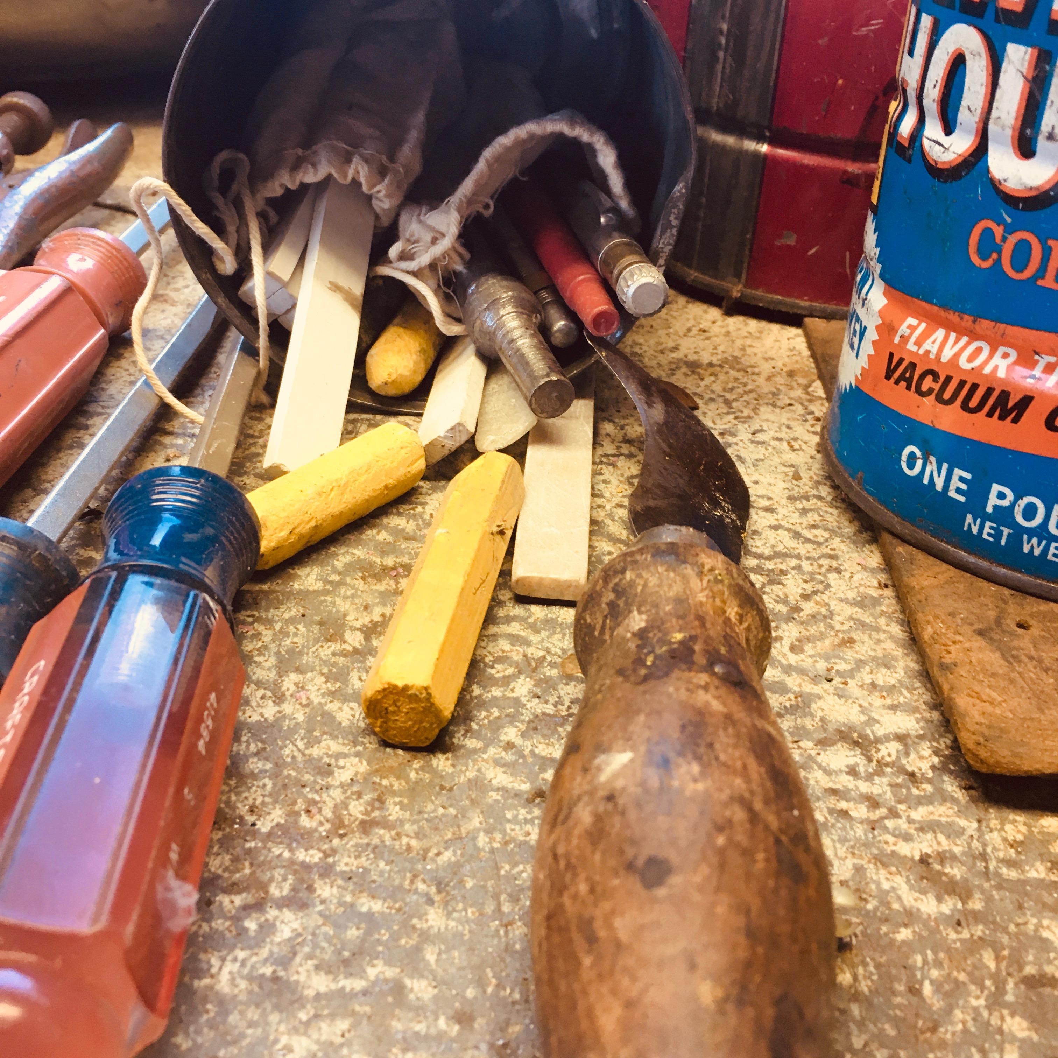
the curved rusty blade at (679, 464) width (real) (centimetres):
1.9
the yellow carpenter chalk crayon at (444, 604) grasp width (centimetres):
1.3
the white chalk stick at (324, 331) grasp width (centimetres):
1.3
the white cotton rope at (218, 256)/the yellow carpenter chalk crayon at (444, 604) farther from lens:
white cotton rope
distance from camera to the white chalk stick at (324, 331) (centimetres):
27.2
